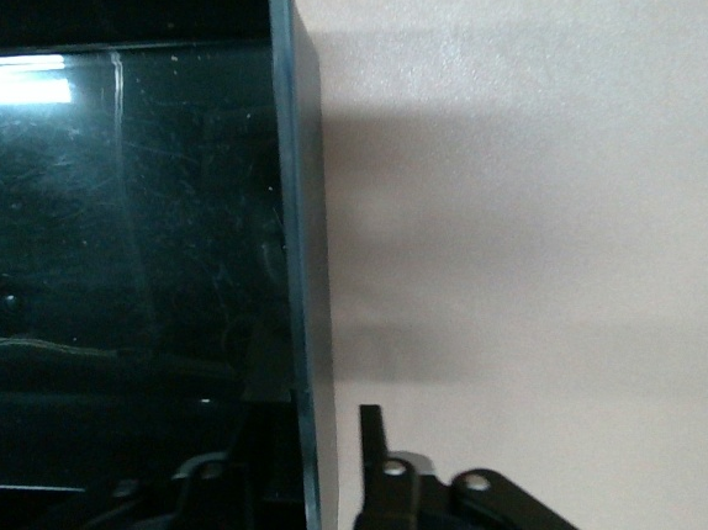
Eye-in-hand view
**Figure out whether point 696,529 or point 54,155 is nearer the camera.**
point 54,155

**What's the z-distance of point 165,324 from the camera? [meters]**
0.210

**Which object lies further away from the lens, point 648,43 or point 86,353?**
point 86,353

**Would you say point 350,391 or point 263,62 is farther from the camera?**
point 350,391

**Taking depth into account, what's the distance between point 86,353 and point 350,391? [meters]**
0.123

